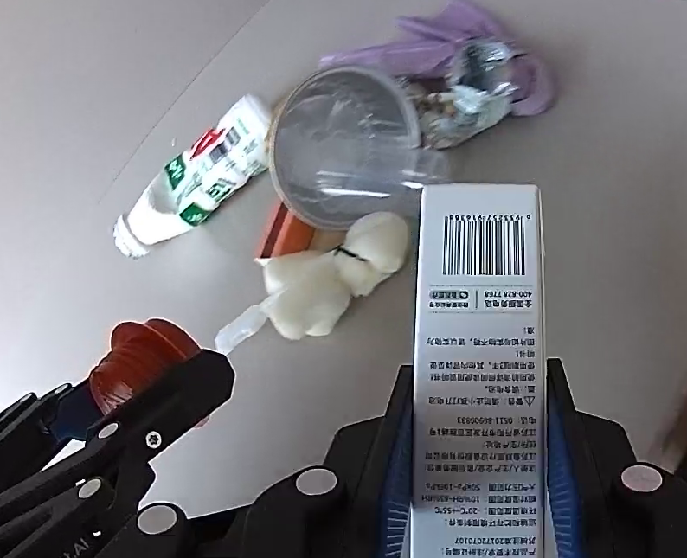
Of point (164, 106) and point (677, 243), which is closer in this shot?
point (677, 243)

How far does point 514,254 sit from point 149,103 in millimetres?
470

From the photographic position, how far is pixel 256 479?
0.802 ft

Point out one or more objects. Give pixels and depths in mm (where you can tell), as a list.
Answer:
- clear plastic cup (342, 150)
- long white carton (478, 428): 99 mm

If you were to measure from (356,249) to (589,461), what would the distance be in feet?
0.551

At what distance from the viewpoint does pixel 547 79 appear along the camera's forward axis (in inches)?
9.55

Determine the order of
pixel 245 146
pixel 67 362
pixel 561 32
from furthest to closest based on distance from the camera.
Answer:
pixel 67 362, pixel 245 146, pixel 561 32

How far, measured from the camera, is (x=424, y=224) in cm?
11.4

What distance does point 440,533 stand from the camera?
3.73 inches

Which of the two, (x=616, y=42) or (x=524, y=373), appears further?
(x=616, y=42)

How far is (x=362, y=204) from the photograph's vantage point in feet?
0.846

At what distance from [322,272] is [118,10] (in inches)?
14.37

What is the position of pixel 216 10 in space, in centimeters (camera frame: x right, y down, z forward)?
(-14.4, -26.5, 48.5)

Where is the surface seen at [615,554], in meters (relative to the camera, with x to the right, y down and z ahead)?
(0.035, 0.040, 0.060)

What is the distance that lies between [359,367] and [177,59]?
1.282ft

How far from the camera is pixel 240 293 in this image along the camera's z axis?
308 mm

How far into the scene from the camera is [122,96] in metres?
0.459

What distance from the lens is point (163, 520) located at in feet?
0.246
